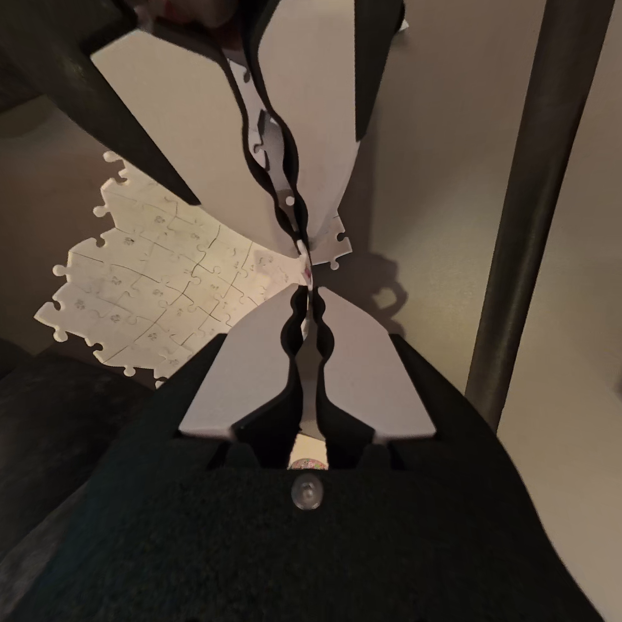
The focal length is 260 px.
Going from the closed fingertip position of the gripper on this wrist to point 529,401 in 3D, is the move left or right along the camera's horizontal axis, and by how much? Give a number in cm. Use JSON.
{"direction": "right", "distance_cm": 13.9}

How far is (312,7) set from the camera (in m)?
0.061

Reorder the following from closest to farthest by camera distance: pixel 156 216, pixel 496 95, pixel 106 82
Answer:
pixel 106 82, pixel 496 95, pixel 156 216

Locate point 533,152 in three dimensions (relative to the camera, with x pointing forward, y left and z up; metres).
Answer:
(0.131, -0.112, 0.080)

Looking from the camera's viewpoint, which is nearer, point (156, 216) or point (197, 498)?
point (197, 498)

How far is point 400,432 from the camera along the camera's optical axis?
2.50 inches

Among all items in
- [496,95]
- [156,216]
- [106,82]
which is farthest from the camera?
[156,216]

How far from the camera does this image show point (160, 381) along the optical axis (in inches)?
6.96

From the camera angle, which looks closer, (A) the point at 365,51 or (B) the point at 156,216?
(A) the point at 365,51

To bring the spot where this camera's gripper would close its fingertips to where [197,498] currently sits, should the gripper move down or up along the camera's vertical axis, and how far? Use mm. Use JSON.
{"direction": "down", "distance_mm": 45}

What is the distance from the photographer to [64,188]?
22.9 cm

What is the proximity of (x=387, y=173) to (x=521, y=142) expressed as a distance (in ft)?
0.214

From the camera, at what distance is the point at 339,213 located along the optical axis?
167mm

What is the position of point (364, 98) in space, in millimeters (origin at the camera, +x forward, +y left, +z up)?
(79, -16, 65)

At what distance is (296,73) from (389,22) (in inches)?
1.04

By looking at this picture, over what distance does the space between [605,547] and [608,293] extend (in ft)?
0.589

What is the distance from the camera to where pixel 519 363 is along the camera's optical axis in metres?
0.161

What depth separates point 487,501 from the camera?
0.052 metres

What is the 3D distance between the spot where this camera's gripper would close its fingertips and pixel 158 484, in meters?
0.105

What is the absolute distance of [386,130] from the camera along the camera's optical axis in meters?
0.147

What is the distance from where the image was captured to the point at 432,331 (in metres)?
0.171

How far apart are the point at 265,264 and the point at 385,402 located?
0.134 meters

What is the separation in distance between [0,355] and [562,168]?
1.928 feet

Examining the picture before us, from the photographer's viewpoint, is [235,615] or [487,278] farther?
[487,278]

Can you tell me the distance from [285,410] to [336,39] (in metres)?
0.097

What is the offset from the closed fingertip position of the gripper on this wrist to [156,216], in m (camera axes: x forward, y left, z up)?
(0.014, 0.093, 0.047)

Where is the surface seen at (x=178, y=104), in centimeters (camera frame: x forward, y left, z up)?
(6.8, 3.5, 5.4)
